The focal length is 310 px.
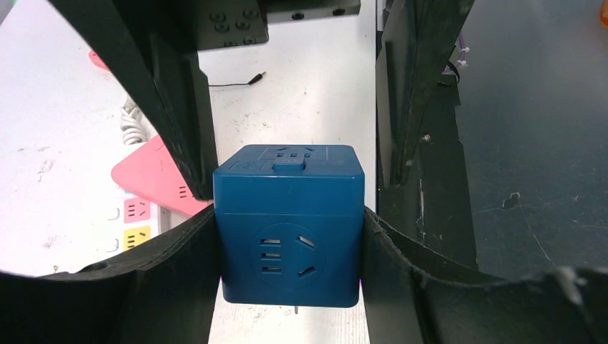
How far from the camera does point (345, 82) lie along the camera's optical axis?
0.527 m

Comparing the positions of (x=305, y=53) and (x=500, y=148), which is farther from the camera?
(x=305, y=53)

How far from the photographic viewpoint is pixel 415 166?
463mm

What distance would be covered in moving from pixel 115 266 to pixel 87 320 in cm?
2.0

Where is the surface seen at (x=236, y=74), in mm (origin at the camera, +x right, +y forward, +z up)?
(-112, 532, 175)

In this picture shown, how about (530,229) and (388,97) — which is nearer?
(388,97)

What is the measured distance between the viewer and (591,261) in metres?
0.414

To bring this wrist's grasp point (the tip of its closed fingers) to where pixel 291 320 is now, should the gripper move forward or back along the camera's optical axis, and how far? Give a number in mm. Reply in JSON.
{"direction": "forward", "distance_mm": 232}

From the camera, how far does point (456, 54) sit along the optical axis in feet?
1.795

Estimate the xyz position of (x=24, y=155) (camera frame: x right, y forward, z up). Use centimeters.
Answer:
(-42.3, 46.8, 3.2)

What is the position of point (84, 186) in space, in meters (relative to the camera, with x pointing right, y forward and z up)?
(-0.318, 0.449, -0.016)

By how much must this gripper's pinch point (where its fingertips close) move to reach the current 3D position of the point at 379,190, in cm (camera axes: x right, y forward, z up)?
(11.7, 30.0, -0.5)

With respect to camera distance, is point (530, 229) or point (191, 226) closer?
point (191, 226)

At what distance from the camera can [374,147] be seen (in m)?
0.478

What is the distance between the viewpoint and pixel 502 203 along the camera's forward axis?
443mm

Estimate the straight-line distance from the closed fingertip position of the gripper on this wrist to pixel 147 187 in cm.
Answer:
30.2

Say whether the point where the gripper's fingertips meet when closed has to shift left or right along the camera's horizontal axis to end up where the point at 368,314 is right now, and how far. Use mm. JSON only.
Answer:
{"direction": "right", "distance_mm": 30}

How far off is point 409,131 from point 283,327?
0.331 m

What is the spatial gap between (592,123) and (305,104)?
46.9 cm

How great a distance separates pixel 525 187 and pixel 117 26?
53.1cm

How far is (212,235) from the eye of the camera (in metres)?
0.121

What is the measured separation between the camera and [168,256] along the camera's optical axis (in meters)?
0.084

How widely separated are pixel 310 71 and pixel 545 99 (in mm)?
399

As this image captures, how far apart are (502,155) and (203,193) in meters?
0.487

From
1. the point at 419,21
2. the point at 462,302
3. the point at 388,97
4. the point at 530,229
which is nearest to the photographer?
the point at 462,302

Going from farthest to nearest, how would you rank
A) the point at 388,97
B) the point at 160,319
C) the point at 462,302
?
the point at 388,97
the point at 160,319
the point at 462,302

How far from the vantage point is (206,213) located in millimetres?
126
